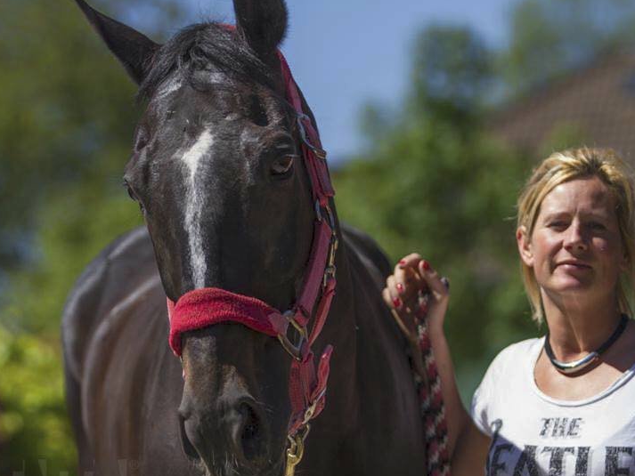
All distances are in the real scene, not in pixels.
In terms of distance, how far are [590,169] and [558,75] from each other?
3726 cm

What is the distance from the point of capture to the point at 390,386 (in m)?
2.89

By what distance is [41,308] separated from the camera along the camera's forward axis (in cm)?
2249

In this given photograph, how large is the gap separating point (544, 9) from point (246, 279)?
134 ft

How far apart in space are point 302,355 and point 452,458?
0.96 meters

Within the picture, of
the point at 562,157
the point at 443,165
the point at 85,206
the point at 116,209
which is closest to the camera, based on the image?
the point at 562,157

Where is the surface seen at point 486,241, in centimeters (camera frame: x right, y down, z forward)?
(204, 4, 1264)

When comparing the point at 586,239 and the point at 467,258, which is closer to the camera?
the point at 586,239

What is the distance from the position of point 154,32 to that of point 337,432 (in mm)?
30687

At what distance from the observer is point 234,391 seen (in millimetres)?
2053

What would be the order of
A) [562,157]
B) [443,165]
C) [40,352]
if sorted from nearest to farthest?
[562,157] → [40,352] → [443,165]

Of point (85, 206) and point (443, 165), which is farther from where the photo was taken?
point (85, 206)

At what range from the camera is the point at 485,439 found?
298 centimetres

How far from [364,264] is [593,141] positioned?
2.73 feet

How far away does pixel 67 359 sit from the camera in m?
4.87

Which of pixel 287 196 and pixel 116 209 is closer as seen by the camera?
pixel 287 196

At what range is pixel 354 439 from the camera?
2.71 metres

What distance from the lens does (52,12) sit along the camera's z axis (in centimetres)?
3348

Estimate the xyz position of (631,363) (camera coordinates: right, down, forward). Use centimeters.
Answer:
(77, 31, 257)

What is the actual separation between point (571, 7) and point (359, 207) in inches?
1241

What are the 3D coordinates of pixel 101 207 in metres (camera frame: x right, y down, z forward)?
(-4.66, -0.65, 22.48)

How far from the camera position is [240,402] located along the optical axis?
80.4 inches

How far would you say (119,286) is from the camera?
471cm
